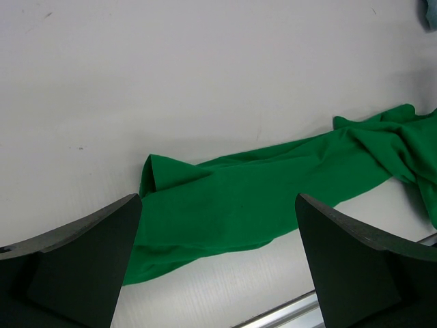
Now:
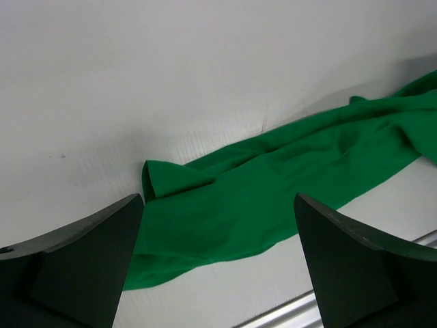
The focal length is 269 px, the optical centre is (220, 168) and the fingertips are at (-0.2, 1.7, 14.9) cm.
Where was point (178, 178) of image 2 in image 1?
[177, 171]
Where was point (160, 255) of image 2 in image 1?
[161, 246]
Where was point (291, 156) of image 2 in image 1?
[279, 161]
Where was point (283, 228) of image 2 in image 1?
[279, 225]
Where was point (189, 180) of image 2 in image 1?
[187, 172]
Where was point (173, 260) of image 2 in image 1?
[173, 250]
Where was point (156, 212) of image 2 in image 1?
[156, 203]
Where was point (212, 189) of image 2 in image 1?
[208, 181]
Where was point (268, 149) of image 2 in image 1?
[260, 158]
